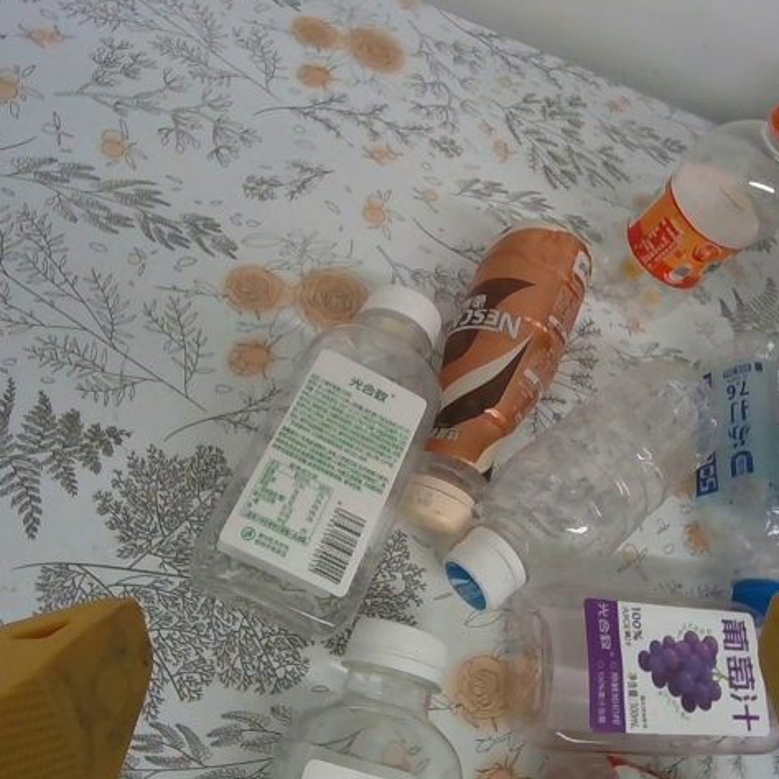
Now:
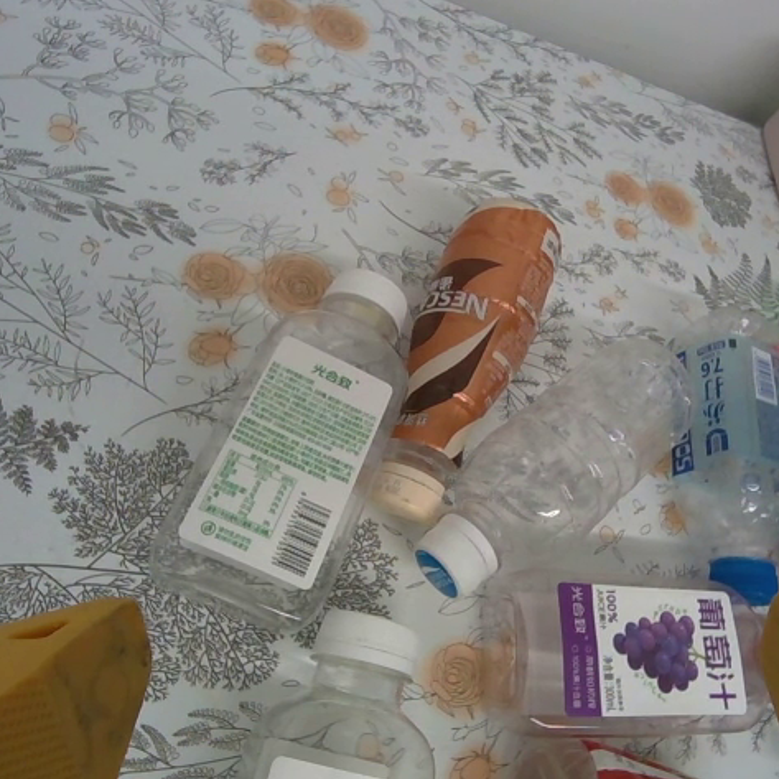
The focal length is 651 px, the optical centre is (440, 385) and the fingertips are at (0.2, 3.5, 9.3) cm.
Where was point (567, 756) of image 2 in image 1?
[591, 771]
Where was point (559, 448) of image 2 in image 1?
[586, 466]
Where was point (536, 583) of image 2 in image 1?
[559, 599]
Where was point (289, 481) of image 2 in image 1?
[325, 490]
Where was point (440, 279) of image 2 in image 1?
[473, 297]
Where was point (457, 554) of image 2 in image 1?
[486, 567]
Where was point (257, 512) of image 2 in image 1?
[295, 519]
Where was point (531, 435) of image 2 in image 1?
[559, 452]
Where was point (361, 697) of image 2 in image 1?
[390, 704]
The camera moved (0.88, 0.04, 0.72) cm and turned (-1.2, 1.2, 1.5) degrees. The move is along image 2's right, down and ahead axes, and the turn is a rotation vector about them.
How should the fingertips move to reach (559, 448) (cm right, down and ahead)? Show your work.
In image 1: (586, 466)
Lens distortion: small, but the point shifts too little to triangulate reliably
Depth by eye ≈ 28.8 cm
Right of the camera = (x - centre x) · depth / focal length = (559 - 440) · 28.8 / 651 = 5.3 cm
Down from the camera = (y - centre y) · depth / focal length = (448 - 385) · 28.8 / 651 = 2.8 cm
From the fingertips = (right, down, depth) - fingertips = (5.3, 2.8, 28.8) - (0.2, 3.5, 9.3) = (5.1, -0.7, 19.5) cm
Between the fingers? no
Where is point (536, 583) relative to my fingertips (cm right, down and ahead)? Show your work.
In image 1: (559, 599)
Lens distortion: small, but the point shifts too little to triangulate reliably
Depth by eye ≈ 27.7 cm
Right of the camera = (x - centre x) · depth / focal length = (536 - 440) · 27.7 / 651 = 4.1 cm
Down from the camera = (y - centre y) · depth / focal length = (583 - 385) · 27.7 / 651 = 8.4 cm
From the fingertips = (right, down, depth) - fingertips = (4.1, 8.4, 27.7) - (0.2, 3.5, 9.3) = (3.9, 4.9, 18.4) cm
Between the fingers? no
